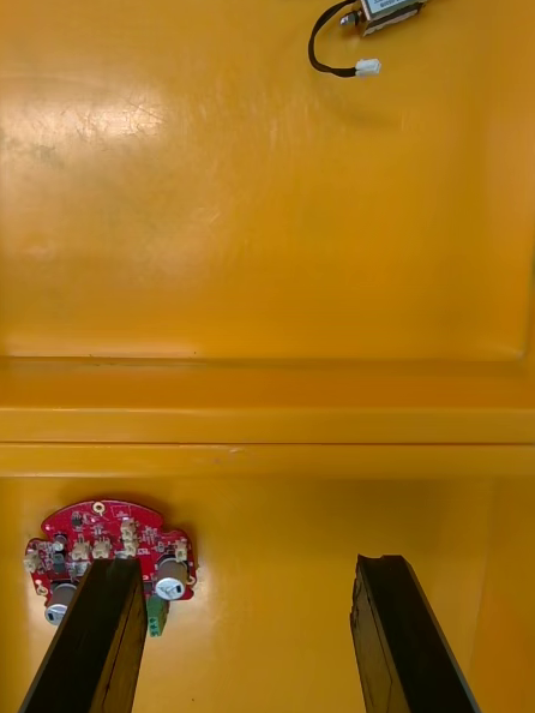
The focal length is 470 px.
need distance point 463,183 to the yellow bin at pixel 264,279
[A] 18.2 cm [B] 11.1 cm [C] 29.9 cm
B
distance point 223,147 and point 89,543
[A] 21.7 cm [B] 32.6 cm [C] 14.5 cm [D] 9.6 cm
A
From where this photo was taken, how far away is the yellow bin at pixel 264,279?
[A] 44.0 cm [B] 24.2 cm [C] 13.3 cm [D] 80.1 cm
B
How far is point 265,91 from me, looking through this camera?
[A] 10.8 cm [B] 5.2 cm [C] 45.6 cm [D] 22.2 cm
D
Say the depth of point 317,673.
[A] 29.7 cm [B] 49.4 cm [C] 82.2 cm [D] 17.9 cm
A
